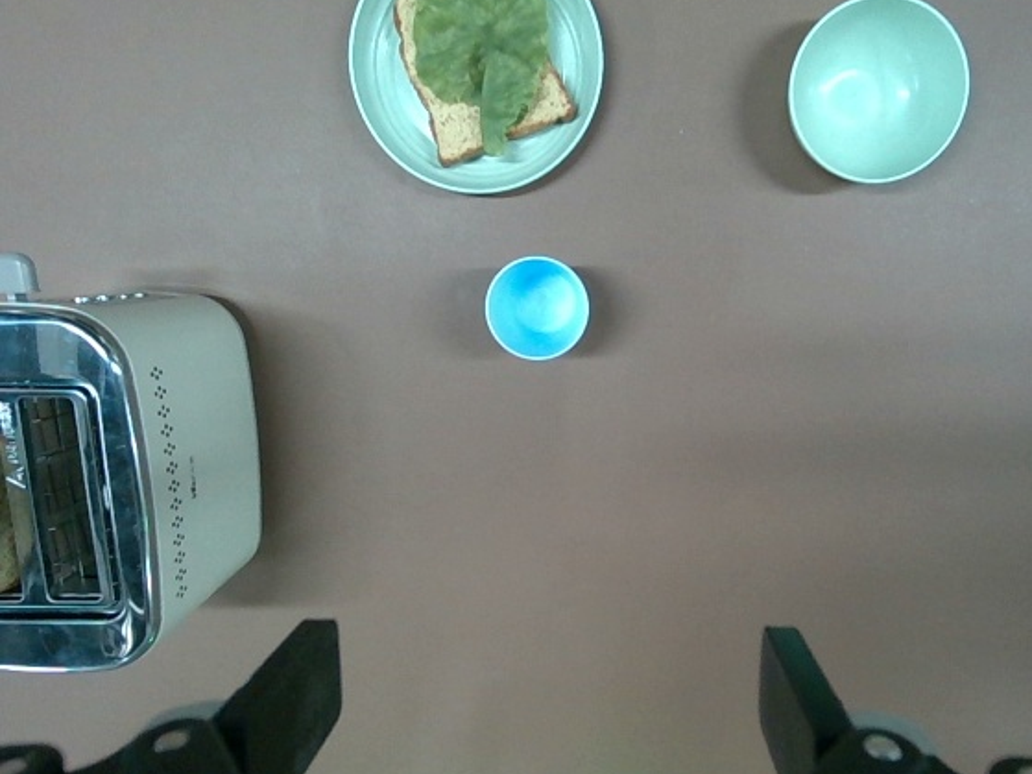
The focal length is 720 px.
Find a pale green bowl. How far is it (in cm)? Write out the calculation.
Location: (879, 71)
Edge pixels: (816, 25), (941, 150)
Span in the image = √((941 − 816)² + (150 − 25)²) = 177 px
Physical span ≈ 13.4 cm
Depth = focal length × physical span / span in the image = 720 × 13.4 / 177 = 54.5 cm
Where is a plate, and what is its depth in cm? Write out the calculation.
Location: (388, 100)
Edge pixels: (349, 68), (602, 68)
Span in the image = 602 − 349 = 253 px
Physical span ≈ 19.7 cm
Depth = focal length × physical span / span in the image = 720 × 19.7 / 253 = 56.1 cm
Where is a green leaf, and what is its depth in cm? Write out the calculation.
Location: (482, 24)
Edge pixels: (418, 53), (547, 53)
Span in the image = 547 − 418 = 129 px
Physical span ≈ 9.9 cm
Depth = focal length × physical span / span in the image = 720 × 9.9 / 129 = 55.3 cm
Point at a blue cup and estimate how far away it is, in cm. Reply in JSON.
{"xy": [536, 303], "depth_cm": 60.2}
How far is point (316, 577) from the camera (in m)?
0.66
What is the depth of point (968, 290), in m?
0.61
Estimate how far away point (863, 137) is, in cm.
57.1
